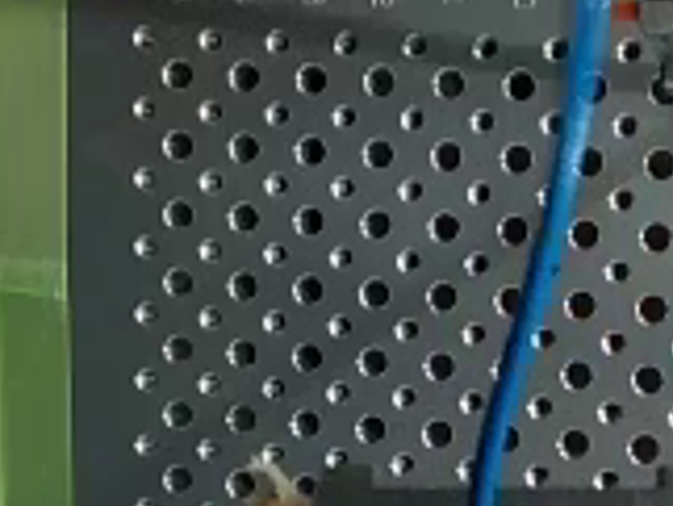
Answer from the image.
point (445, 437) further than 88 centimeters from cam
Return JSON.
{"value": false}
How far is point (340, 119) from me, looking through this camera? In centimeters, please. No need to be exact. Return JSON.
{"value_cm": 37}
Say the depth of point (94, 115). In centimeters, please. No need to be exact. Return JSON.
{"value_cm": 39}
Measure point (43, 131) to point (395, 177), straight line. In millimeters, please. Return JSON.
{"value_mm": 108}
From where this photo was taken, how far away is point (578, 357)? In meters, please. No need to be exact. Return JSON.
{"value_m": 0.35}
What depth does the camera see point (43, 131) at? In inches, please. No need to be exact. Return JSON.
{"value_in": 15}
